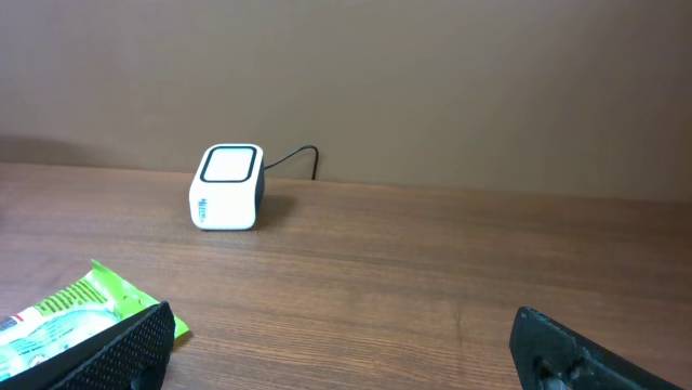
<question>What's the horizontal offset of the green snack bag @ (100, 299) from the tool tip in this view? Give it in cm. Roughly is fine.</question>
<answer>I'd say 24 centimetres left.</answer>
<question>Estimate depth: the green snack bag. Give it in cm. Roughly is fine.</question>
<answer>About 34 centimetres from the camera.</answer>
